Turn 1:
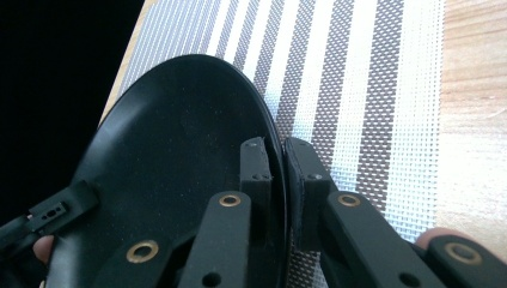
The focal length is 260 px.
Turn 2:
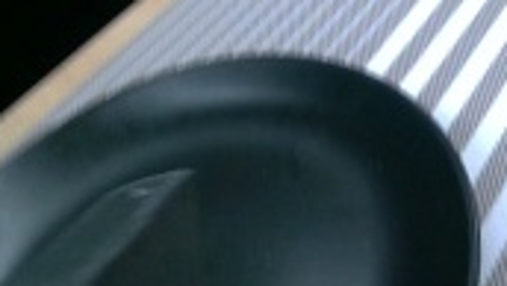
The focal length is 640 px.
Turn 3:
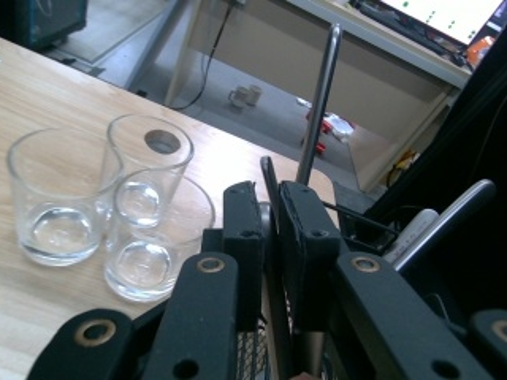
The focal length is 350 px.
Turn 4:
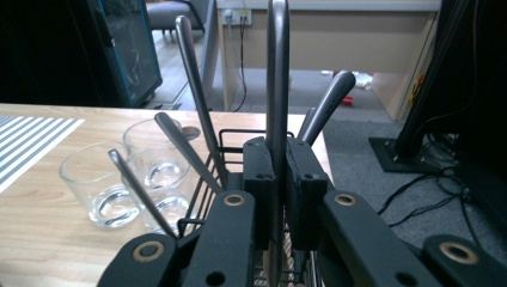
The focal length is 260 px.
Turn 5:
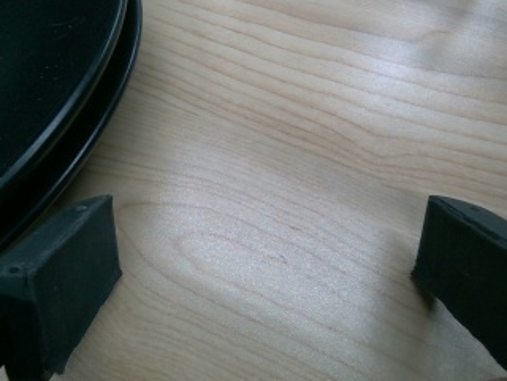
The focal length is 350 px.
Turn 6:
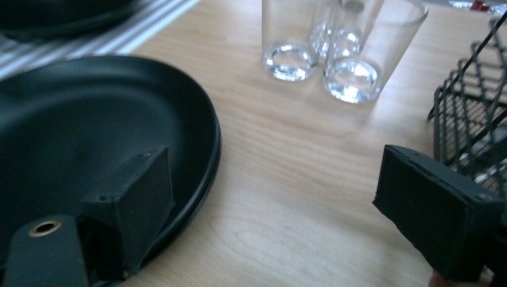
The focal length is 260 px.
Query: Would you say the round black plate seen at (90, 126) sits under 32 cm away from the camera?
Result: Yes
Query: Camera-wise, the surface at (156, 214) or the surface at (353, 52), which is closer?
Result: The surface at (156, 214)
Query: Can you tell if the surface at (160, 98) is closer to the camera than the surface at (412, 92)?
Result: Yes
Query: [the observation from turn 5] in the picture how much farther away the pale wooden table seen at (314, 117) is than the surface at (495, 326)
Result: About 5.9 cm
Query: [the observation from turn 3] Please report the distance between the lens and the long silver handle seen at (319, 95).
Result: About 17.9 cm
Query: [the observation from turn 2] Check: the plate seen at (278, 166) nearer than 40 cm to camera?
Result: Yes
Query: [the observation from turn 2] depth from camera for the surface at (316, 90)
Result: About 26.5 cm
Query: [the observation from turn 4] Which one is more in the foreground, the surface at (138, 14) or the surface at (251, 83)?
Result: The surface at (138, 14)
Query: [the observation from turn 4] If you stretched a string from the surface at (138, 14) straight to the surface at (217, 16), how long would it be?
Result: About 59.4 cm
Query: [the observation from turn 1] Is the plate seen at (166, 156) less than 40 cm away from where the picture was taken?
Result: Yes
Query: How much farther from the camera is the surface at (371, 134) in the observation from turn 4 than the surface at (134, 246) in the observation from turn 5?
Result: 153.6 cm
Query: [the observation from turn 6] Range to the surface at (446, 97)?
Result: About 22.6 cm
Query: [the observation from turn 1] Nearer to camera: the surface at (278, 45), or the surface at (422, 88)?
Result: The surface at (422, 88)
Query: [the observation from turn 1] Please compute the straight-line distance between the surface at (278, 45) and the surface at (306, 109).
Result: About 5.1 cm
